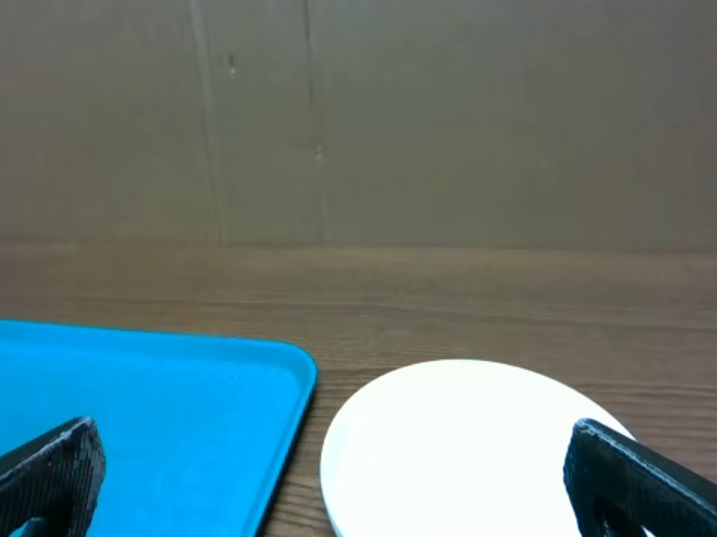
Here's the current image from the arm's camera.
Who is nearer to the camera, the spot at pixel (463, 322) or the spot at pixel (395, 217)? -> the spot at pixel (463, 322)
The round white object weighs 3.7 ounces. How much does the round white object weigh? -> The round white object weighs 3.7 ounces.
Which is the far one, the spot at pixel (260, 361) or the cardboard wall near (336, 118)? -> the cardboard wall near (336, 118)
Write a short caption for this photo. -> Blue tray beside a round white plate
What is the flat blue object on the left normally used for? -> It looks like a tray, which is normally used for holding or carrying things.
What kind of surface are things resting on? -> They are resting on a brown surface with a wood-grain look.
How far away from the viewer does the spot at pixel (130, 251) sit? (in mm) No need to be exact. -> 675 millimetres
